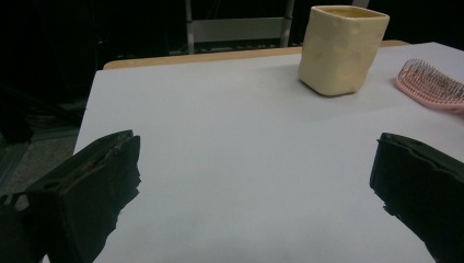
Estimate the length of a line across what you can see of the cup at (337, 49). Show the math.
Real size: about 9.8 cm
Endpoints: (304, 41), (373, 59)
Size in pixels = sqrt((373 - 304)^2 + (59 - 41)^2) = 71 px
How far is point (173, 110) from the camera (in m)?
0.312
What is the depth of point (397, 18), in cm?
124.5
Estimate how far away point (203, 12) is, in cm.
184.9
